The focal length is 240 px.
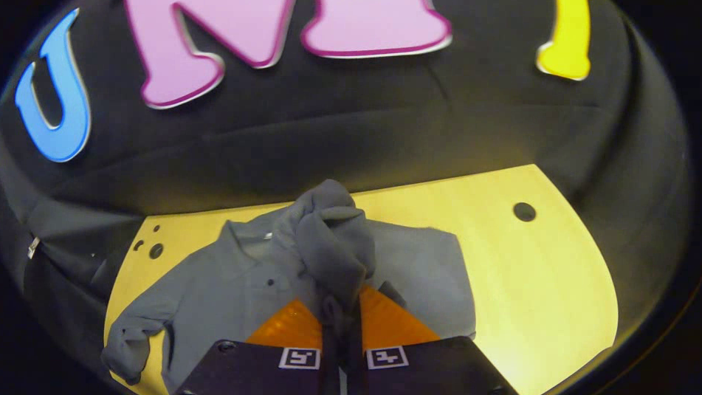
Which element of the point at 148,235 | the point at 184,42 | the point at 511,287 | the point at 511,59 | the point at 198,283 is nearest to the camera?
the point at 184,42

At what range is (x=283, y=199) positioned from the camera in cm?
48.3

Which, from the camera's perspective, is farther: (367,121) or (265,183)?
(265,183)

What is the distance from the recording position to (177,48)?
0.143 metres

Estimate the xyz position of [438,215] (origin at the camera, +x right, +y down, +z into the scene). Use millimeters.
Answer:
(169, 42, 433)

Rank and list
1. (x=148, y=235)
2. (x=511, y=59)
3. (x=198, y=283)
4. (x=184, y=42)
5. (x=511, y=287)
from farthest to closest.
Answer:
(x=148, y=235), (x=198, y=283), (x=511, y=287), (x=511, y=59), (x=184, y=42)

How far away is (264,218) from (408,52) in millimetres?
430

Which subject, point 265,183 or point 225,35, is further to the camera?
point 265,183

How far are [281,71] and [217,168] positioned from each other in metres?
0.225

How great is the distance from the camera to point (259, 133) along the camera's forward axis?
0.287 metres

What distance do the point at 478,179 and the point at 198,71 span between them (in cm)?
55.2

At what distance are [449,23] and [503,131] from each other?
0.854 feet

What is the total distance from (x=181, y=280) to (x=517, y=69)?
0.722 m

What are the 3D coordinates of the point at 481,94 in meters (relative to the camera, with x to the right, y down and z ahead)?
(0.194, -0.163, 0.275)

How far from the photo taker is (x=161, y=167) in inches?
12.21

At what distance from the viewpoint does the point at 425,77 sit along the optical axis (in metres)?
0.243

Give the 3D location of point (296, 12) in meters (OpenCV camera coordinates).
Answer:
(-0.046, -0.190, 0.147)

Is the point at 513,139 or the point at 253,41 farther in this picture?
the point at 513,139

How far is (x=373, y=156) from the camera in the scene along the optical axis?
0.380 m

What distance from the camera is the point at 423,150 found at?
380 mm

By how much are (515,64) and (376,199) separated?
1.272ft

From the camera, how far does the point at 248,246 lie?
1.370 ft

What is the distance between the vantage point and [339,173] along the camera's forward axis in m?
0.412
